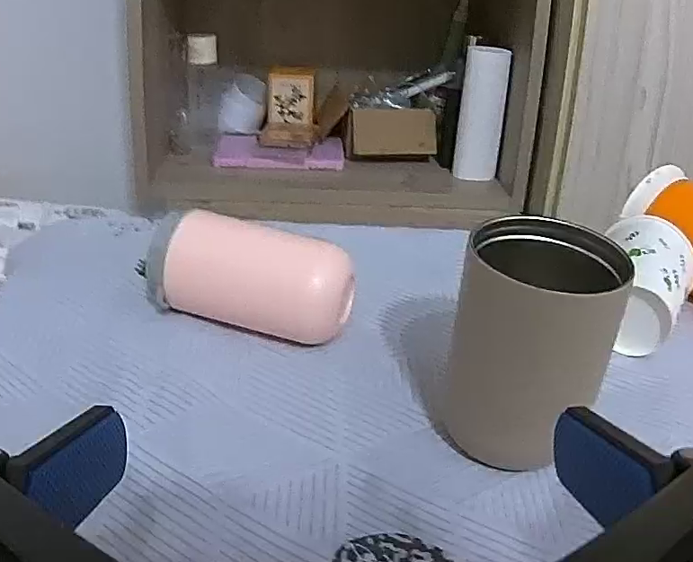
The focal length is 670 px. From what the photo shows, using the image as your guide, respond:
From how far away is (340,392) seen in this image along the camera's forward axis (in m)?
0.357

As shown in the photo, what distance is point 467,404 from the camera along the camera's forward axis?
0.302 metres

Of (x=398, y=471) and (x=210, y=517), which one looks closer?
(x=210, y=517)

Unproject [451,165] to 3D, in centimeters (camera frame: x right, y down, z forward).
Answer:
(14.6, -16.0, 91.6)

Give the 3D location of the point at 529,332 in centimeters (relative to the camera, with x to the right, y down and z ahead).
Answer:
(7.4, 2.1, 26.5)

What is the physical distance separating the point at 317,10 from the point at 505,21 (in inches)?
12.04

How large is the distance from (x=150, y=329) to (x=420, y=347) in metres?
0.163

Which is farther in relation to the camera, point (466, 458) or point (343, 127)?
point (343, 127)

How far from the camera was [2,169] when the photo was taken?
1149 millimetres

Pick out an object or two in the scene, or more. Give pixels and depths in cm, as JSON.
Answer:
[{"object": "pale grey cloth", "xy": [235, 421], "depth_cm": 32.8}, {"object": "tan metal cup", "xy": [537, 340], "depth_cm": 26.6}, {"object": "pink bottle", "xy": [255, 288], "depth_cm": 37.4}]

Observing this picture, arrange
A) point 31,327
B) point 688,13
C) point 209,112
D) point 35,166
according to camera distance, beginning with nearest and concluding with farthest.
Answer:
point 31,327, point 688,13, point 209,112, point 35,166

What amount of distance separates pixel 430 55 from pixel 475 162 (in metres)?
0.243

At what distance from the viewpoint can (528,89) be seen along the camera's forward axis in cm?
77.8

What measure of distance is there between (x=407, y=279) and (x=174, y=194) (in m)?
0.439

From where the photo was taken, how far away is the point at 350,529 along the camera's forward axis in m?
0.272

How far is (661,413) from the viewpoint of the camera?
0.351 meters

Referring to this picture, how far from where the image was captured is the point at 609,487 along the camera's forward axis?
116mm

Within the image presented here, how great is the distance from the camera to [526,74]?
0.772 metres
